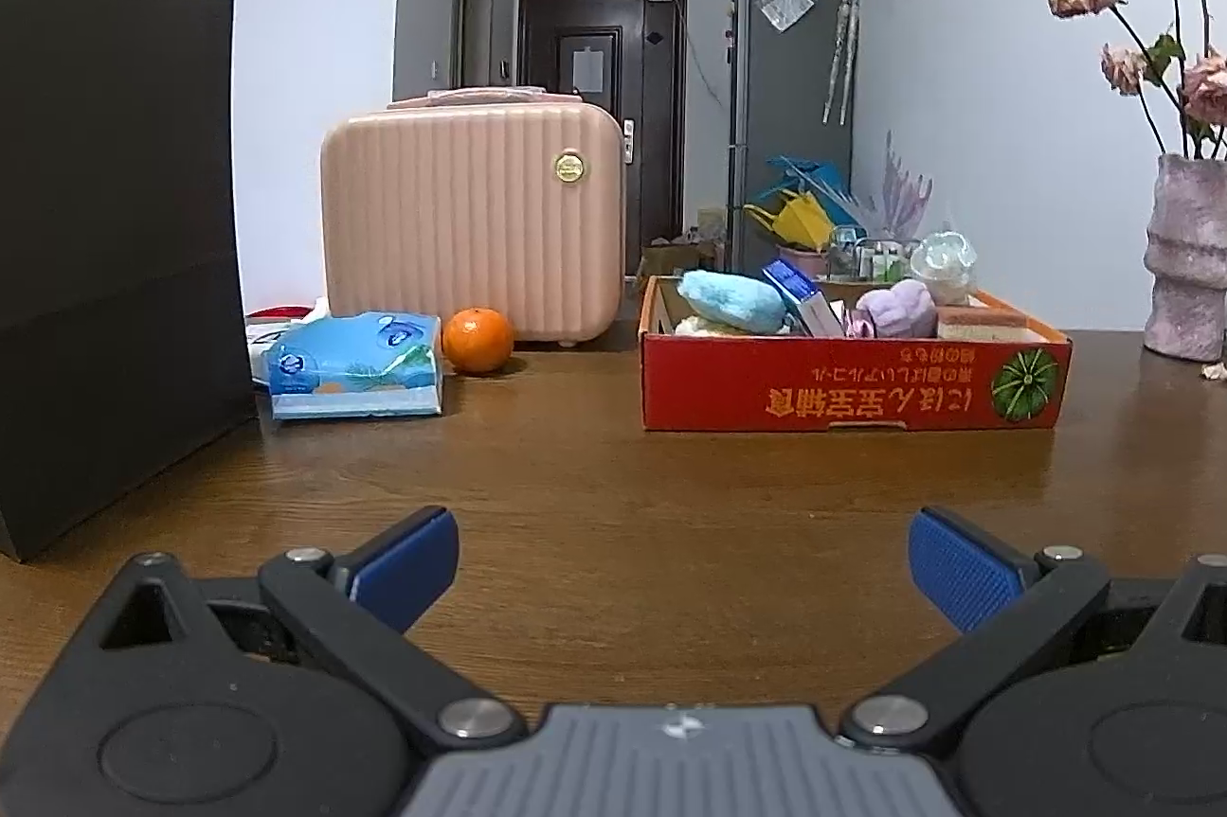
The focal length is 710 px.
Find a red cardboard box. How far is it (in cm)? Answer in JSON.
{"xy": [856, 385], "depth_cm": 48.8}
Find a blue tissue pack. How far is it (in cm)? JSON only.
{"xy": [353, 364], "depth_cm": 47.8}
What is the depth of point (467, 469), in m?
0.43
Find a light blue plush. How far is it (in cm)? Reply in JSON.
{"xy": [728, 300], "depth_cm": 52.1}
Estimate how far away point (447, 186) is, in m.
0.63
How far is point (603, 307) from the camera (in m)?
0.68
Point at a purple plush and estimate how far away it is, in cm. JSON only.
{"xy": [897, 310], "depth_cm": 55.4}
